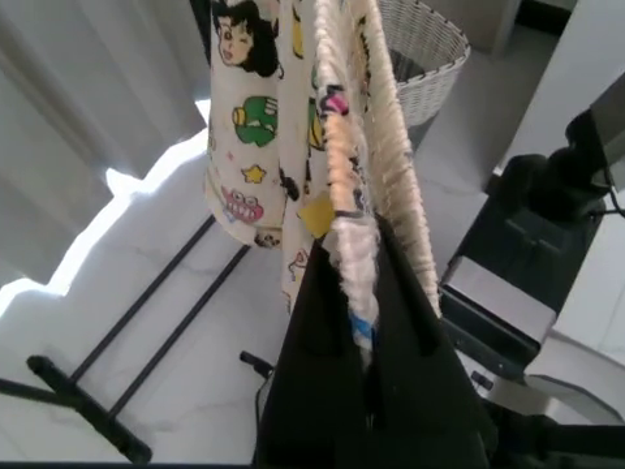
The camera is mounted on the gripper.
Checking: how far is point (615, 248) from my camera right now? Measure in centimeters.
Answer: The depth is 108.8 cm.
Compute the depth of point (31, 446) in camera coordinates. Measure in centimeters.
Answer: I'd say 96.7 cm.
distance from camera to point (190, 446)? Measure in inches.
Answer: I'd estimate 37.3 in.
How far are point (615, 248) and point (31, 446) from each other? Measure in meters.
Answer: Looks like 1.500 m.
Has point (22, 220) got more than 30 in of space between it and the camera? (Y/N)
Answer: Y
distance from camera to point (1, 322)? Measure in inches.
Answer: Depth: 43.9 in.
